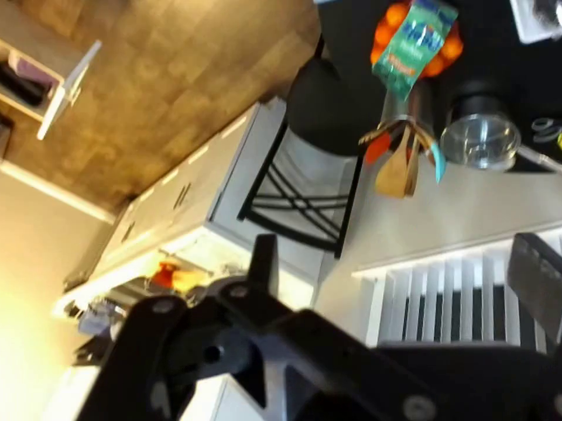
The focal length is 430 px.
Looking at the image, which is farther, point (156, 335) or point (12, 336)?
point (12, 336)

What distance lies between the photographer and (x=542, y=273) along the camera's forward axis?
13.1 cm

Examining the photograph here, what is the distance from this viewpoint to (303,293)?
2.167 m

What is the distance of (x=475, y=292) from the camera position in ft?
4.794

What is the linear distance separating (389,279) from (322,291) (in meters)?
0.389

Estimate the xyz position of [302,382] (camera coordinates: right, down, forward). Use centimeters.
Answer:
(0.5, 3.7, 9.2)

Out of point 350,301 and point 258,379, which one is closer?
point 258,379

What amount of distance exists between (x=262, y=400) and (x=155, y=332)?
0.030m

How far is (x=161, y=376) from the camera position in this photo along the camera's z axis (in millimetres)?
89

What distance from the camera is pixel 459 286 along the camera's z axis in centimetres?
151.9

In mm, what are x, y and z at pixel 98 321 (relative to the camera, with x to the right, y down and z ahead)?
(-1210, 742, 2981)

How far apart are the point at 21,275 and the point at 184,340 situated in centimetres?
390.7

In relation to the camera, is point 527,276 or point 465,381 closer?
point 465,381

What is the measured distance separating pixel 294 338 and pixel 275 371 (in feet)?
0.038

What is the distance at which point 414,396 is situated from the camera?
0.231 ft

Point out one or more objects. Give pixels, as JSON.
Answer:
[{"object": "dark table", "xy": [496, 52]}, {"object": "black chair", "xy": [317, 240]}]

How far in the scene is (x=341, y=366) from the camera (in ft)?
0.268

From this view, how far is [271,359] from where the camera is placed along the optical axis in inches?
3.75
